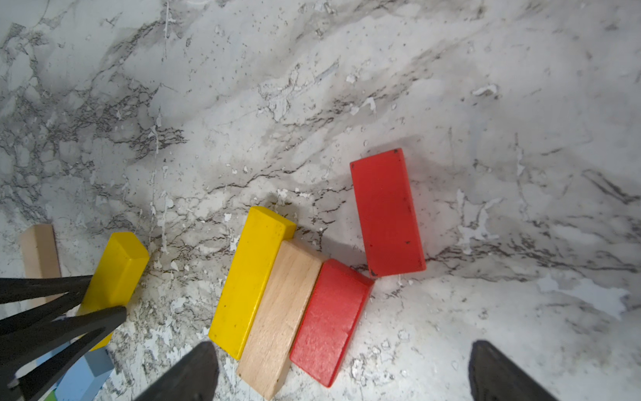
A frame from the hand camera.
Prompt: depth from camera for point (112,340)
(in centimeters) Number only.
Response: 24.6

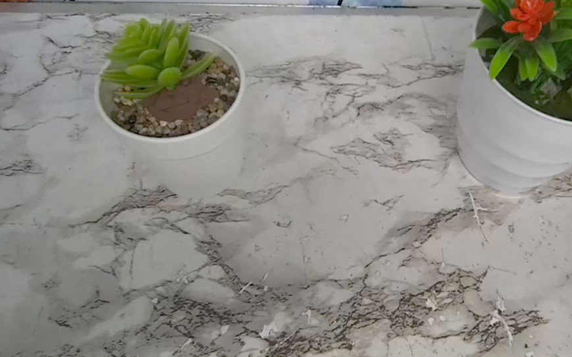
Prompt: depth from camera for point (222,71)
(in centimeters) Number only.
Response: 33.7

